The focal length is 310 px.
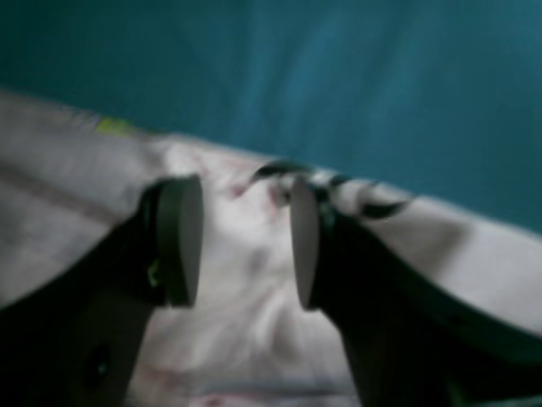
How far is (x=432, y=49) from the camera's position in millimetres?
244

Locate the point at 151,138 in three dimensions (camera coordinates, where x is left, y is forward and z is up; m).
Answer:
(0.107, 0.266, 0.058)

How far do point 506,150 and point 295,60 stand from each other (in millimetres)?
168

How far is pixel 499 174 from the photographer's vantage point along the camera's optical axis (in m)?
0.213

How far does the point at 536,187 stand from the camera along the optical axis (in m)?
0.207

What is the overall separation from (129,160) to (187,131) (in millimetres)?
56

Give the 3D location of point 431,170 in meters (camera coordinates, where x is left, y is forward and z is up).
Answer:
(-0.109, 0.222, 0.022)

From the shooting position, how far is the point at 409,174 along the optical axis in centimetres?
22.4

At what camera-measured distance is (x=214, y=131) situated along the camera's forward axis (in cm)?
26.7

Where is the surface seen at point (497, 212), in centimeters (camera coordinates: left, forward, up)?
(-14.2, 20.8, -0.6)

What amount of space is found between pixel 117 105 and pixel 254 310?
9.25 inches

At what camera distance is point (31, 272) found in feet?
0.827

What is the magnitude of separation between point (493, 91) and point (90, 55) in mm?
370

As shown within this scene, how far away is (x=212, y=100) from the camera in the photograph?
0.908 feet

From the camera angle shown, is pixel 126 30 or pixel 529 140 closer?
pixel 529 140

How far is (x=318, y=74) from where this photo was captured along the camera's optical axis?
0.855 feet

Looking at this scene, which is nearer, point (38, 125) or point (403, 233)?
point (403, 233)

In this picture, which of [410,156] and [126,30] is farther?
[126,30]

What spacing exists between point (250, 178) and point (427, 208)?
12.1cm

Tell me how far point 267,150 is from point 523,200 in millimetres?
172

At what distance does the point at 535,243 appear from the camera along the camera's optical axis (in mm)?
197
